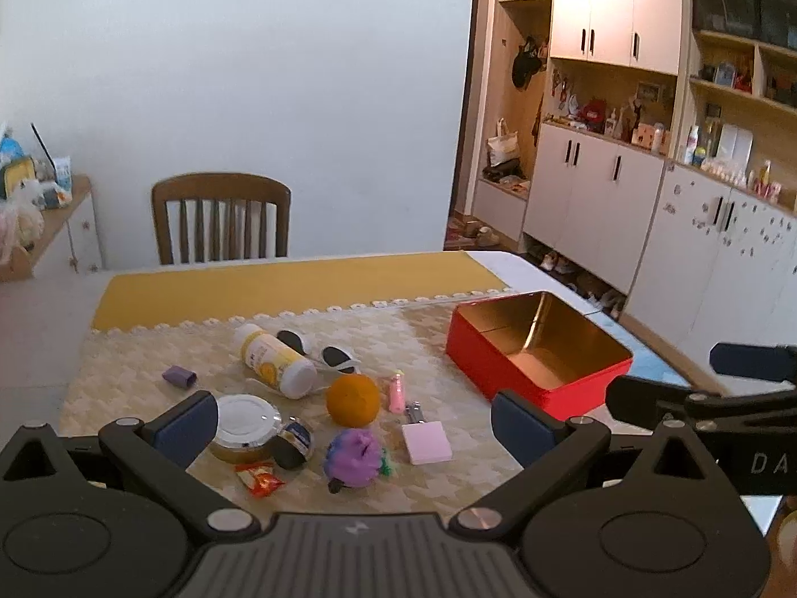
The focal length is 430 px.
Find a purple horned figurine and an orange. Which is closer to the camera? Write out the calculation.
Purple horned figurine: at (354, 459), depth ≈ 32.2 cm
Orange: at (351, 400), depth ≈ 38.6 cm
Compare the depths: 32.2 < 38.6
Closer to the camera: purple horned figurine
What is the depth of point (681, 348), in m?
1.691
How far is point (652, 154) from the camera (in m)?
1.730
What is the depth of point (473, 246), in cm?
297.1
